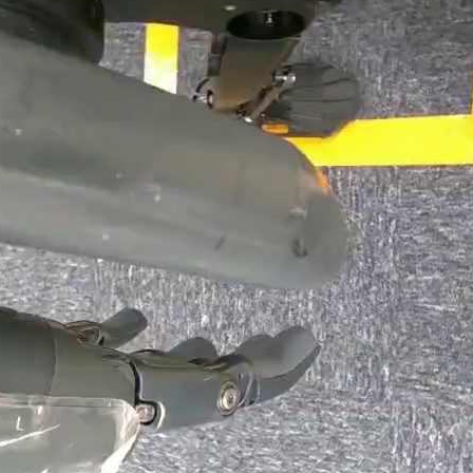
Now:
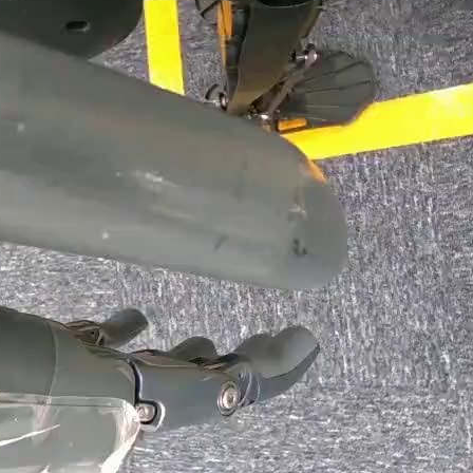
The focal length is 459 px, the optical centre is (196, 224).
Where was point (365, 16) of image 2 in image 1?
[360, 33]
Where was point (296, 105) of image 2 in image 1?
[281, 111]
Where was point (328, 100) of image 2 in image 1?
[312, 112]
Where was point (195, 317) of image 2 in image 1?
[161, 301]
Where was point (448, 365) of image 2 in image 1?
[386, 378]
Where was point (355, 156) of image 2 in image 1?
[330, 169]
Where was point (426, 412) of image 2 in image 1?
[360, 417]
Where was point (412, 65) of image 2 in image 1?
[396, 89]
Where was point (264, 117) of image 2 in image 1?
[248, 120]
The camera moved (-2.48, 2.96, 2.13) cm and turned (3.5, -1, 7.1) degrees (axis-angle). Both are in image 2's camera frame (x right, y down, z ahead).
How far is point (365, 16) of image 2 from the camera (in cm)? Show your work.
Match in image 1: (360, 33)
Lens distortion: small
With the camera's turn undone = (360, 33) rotated by (-3.5, 1, -7.1) degrees = (342, 45)
Parallax in y = 45 - 16 = 29 px
Pixels from centre = 45 - 224 = -179 px
Depth = (focal length × move down - pixels from centre × move ahead) / parallax = (459 × 2.96 - (-179) × 2.13) / 29 = (1358.64 - (-381.27)) / 29 = 1739.91 / 29 = 60.0 cm
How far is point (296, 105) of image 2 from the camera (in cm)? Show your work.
Match in image 1: (281, 111)
Lens distortion: small
With the camera's turn undone = (281, 111) rotated by (-3.5, 1, -7.1) degrees = (275, 130)
Parallax in y = 130 - 105 = 25 px
Pixels from centre = 130 - 224 = -94 px
Depth = (focal length × move down - pixels from centre × move ahead) / parallax = (459 × 2.96 - (-94) × 2.13) / 25 = (1358.64 - (-200.22)) / 25 = 1558.86 / 25 = 62.4 cm
